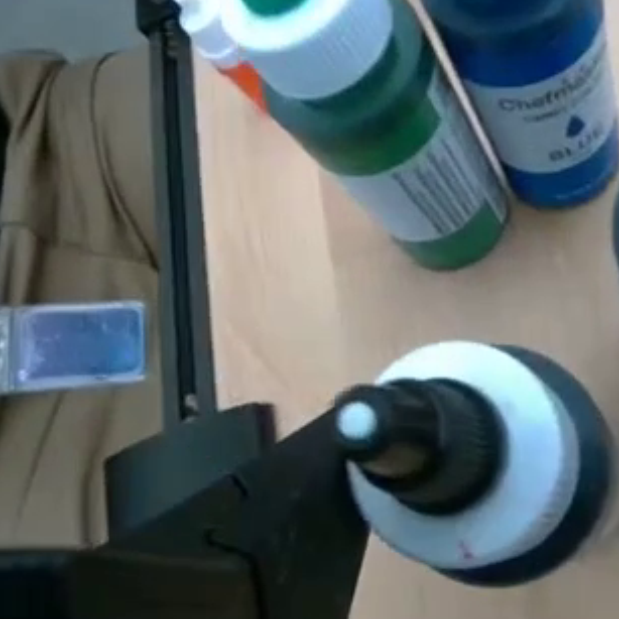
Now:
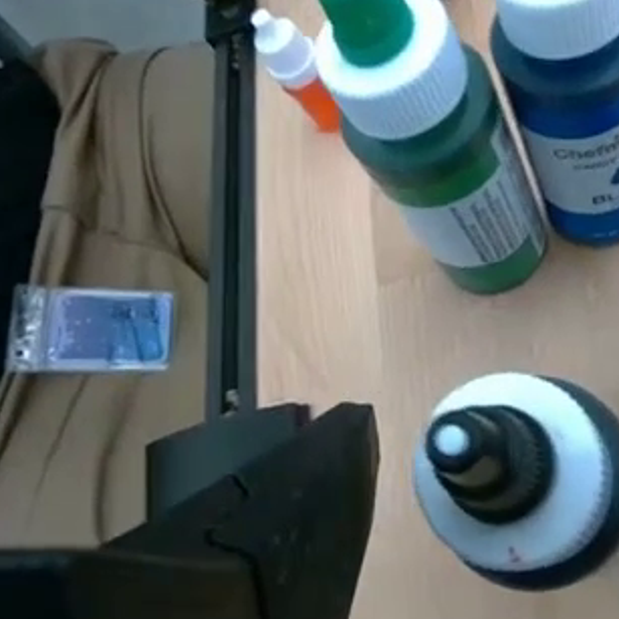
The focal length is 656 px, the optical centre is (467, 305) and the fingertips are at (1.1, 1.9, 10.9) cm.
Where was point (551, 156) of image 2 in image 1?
[497, 108]
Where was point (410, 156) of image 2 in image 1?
[339, 117]
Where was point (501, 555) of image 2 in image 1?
[450, 550]
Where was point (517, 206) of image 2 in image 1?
[468, 169]
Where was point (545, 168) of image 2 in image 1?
[494, 124]
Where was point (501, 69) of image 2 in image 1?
[431, 14]
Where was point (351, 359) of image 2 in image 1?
[311, 353]
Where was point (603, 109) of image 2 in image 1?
[547, 48]
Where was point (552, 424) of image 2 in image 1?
[502, 396]
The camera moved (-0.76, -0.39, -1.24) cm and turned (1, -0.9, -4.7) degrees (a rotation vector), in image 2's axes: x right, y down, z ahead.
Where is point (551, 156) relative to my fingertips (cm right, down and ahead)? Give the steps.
Same point in image 1: (497, 108)
Lens distortion: small
Corrected for the turn = (497, 108) rotated by (-1, 0.9, 4.7) degrees = (523, 124)
Shift in y = 124 - 156 = -32 px
Pixels from centre = 124 - 305 = -181 px
Depth = (focal length * move down - pixels from centre * move ahead) / shift = (656 * (-0.39) - (-181) * (-1.24)) / (-32) = (-255.84 - 224.44) / (-32) = -480.28 / (-32) = 15.0 cm
Right of the camera = (x - centre x) * depth / focal length = (551 - 467) * 15.0 / 656 = 1.9 cm
Down from the camera = (y - centre y) * depth / focal length = (156 - 305) * 15.0 / 656 = -3.4 cm
From the fingertips = (right, down, depth) - fingertips = (1.9, -3.4, 15.0) - (1.1, 1.9, 10.9) = (0.8, -5.3, 4.1) cm
Is that point where the fingertips would close? no
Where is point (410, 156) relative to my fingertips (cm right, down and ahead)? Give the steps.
Same point in image 1: (339, 117)
Lens distortion: small
Corrected for the turn = (339, 117) rotated by (-1, 0.9, 4.7) degrees = (365, 120)
Shift in x = 365 - 410 = -45 px
Pixels from centre = 365 - 467 = -102 px
Depth = (focal length * move right - pixels from centre * move ahead) / shift = (656 * (-0.76) - (-102) * (-1.24)) / (-45) = (-498.56 - 126.48) / (-45) = -625.04 / (-45) = 13.9 cm
Right of the camera = (x - centre x) * depth / focal length = (410 - 467) * 13.9 / 656 = -1.2 cm
Down from the camera = (y - centre y) * depth / focal length = (156 - 305) * 13.9 / 656 = -3.2 cm
From the fingertips = (right, down, depth) - fingertips = (-1.2, -3.2, 13.9) - (1.1, 1.9, 10.9) = (-2.3, -5.1, 3.0) cm
Is that point where the fingertips would close? no
